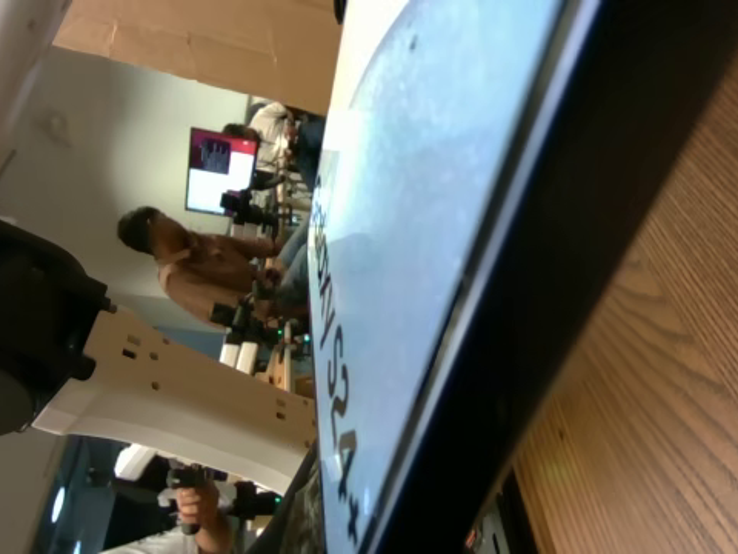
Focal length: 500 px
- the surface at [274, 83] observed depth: 0.7 meters
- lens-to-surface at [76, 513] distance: 3.5 meters
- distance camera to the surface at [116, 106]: 3.4 meters
